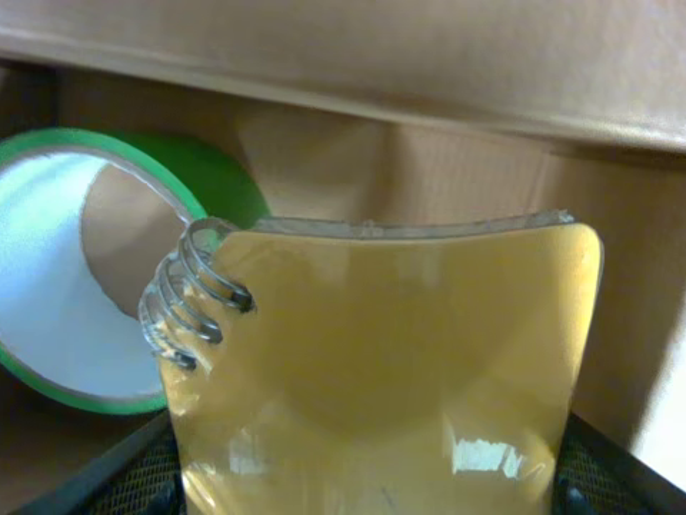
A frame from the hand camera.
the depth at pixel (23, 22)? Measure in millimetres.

76 mm

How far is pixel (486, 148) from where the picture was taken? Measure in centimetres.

16.4 cm

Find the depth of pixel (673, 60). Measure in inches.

2.5 in

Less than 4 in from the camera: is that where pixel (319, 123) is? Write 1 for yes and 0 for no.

0

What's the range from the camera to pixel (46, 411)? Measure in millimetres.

194 mm

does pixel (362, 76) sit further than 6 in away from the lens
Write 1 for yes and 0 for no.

0

